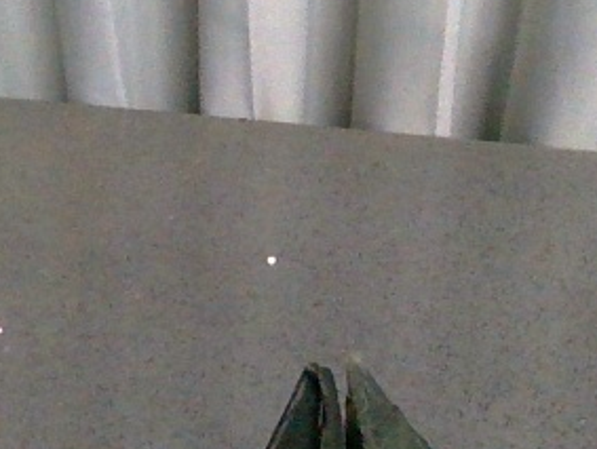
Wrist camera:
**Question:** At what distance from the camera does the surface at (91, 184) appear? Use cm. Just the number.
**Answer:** 62.6

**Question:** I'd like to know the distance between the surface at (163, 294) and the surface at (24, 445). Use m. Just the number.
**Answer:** 0.135

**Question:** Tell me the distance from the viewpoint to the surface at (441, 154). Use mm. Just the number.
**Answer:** 688

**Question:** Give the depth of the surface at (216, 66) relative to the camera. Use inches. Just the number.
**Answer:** 26.1

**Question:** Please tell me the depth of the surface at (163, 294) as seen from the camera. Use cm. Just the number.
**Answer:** 51.0

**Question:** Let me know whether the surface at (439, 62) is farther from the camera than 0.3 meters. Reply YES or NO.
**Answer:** YES

